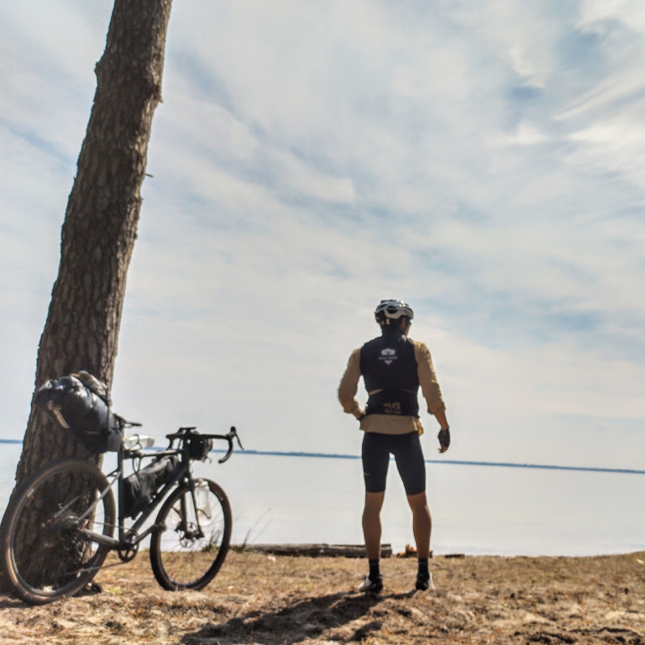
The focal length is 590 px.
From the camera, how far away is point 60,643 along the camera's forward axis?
10.8ft

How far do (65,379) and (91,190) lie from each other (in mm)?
1851

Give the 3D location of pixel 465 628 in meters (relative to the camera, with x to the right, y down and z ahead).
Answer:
(1.02, 2.18, 4.20)

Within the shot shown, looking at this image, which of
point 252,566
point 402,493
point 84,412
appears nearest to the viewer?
point 84,412

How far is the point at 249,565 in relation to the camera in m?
6.87

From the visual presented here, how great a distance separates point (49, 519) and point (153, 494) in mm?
812

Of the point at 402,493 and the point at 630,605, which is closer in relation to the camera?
the point at 630,605

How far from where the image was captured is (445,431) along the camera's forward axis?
521cm

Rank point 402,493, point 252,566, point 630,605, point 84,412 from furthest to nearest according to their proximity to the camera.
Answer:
1. point 402,493
2. point 252,566
3. point 630,605
4. point 84,412

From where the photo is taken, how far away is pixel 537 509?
2816 cm

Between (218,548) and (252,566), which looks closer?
(218,548)

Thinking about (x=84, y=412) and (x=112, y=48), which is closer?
(x=84, y=412)

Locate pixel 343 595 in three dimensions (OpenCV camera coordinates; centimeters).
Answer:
(18, 233, 504)

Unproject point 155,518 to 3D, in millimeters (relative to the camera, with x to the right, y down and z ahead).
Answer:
(-1308, 1539, 4629)

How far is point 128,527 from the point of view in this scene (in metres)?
4.35

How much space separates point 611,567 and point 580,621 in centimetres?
351

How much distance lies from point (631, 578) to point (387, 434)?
11.6 ft

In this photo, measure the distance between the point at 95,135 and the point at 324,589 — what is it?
4529 mm

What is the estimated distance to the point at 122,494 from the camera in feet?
14.3

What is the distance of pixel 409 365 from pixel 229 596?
7.97 ft

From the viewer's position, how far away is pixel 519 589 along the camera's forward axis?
5449 mm

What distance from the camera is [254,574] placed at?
6.20m

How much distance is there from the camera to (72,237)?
4.99 metres
